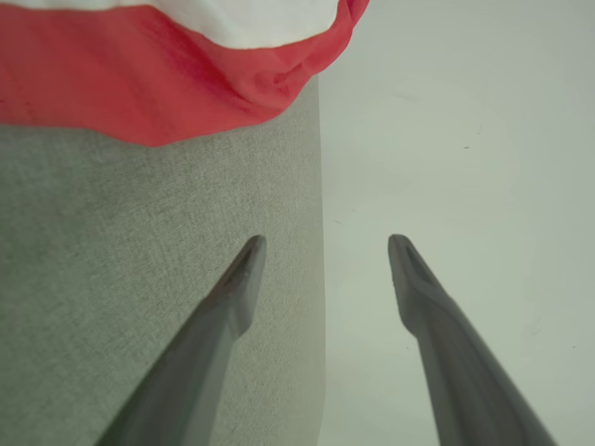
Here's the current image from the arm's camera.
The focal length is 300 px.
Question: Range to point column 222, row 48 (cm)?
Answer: 13.1

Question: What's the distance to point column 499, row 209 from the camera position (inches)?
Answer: 21.2

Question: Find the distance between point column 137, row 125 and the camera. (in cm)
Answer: 12.2

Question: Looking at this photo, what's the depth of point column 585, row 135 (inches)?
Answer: 18.2

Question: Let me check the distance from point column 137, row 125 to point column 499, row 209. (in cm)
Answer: 61.1

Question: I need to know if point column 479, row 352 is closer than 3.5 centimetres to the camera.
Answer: no

